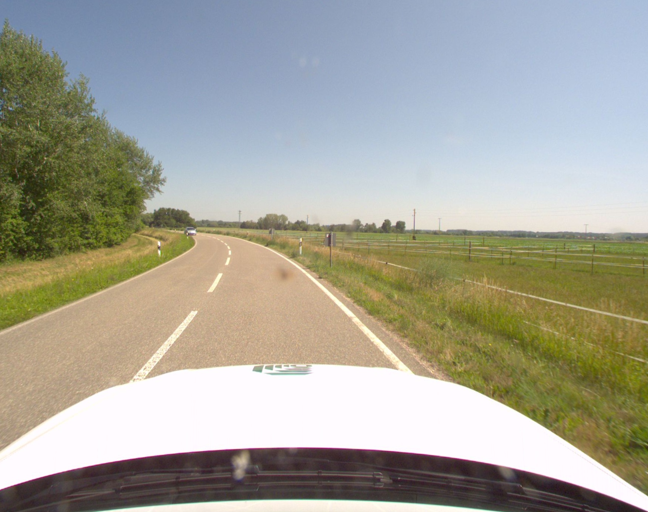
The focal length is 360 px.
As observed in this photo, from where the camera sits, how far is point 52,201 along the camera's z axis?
2033 cm

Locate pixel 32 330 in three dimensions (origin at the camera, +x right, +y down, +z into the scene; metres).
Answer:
(-4.62, 1.18, 5.33)

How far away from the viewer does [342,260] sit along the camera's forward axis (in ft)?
55.8

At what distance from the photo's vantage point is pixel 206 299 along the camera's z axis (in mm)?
7706

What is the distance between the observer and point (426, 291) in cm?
918

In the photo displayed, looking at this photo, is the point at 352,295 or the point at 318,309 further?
the point at 352,295

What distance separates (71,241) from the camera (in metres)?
25.6

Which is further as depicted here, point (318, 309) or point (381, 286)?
point (381, 286)

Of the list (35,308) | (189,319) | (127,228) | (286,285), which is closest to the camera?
(189,319)

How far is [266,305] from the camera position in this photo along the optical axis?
7135 mm

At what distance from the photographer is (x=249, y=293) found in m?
8.53

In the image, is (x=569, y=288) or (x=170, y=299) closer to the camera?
(x=170, y=299)

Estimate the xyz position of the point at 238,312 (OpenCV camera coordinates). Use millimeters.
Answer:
(-1615, 1029, 6697)

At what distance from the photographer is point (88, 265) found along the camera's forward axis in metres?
12.9

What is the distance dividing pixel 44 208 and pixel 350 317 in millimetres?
24562

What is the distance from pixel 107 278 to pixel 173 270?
3.11 metres

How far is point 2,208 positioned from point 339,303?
69.4 feet

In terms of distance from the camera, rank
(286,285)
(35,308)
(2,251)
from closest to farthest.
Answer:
(35,308), (286,285), (2,251)

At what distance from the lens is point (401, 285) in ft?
34.3

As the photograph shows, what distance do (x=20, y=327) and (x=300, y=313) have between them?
4.67 metres

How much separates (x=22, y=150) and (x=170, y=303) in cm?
2090

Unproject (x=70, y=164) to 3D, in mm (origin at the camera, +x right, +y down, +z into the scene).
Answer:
(-15387, -5416, 19946)

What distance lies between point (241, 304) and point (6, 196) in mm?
17195
